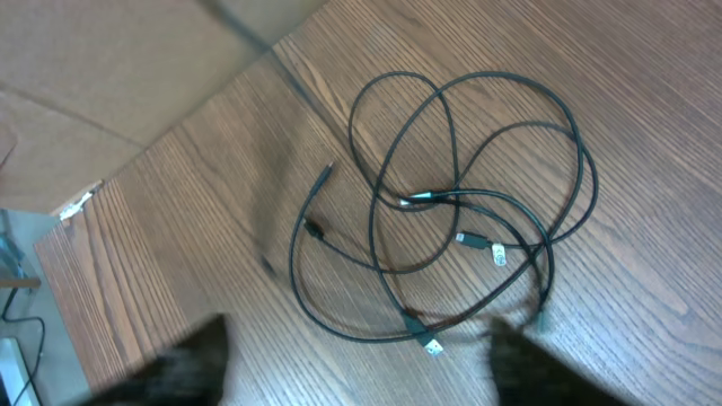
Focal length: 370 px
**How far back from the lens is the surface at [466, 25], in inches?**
That's 15.5 inches.

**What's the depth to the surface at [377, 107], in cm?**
The surface at [377, 107] sits about 39.9 centimeters away.

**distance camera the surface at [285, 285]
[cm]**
The camera is 38.5 centimeters from the surface at [285, 285].

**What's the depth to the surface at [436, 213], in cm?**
About 36.4 centimeters from the camera.

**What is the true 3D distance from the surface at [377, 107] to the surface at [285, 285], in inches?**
That's roughly 8.4 inches.

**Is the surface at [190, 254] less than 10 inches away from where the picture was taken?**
no

